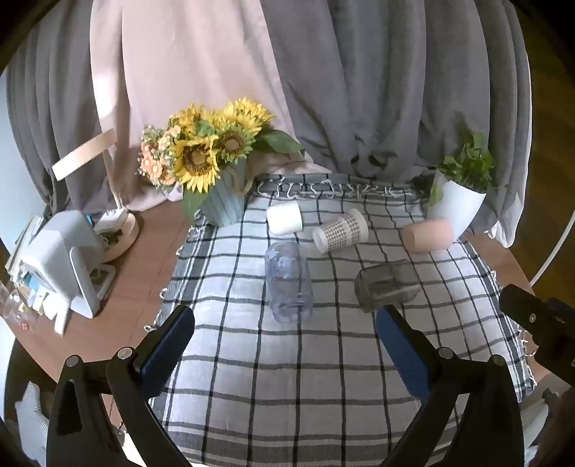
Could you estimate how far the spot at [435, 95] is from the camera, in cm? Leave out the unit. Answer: 36.6
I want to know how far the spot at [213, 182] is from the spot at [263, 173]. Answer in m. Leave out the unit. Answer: 0.266
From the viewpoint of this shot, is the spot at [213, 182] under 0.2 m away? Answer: No
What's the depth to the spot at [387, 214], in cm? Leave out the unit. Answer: 52.5
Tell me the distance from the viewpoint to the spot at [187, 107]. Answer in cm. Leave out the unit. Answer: 41.2
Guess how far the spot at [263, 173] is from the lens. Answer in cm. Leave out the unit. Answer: 57.6
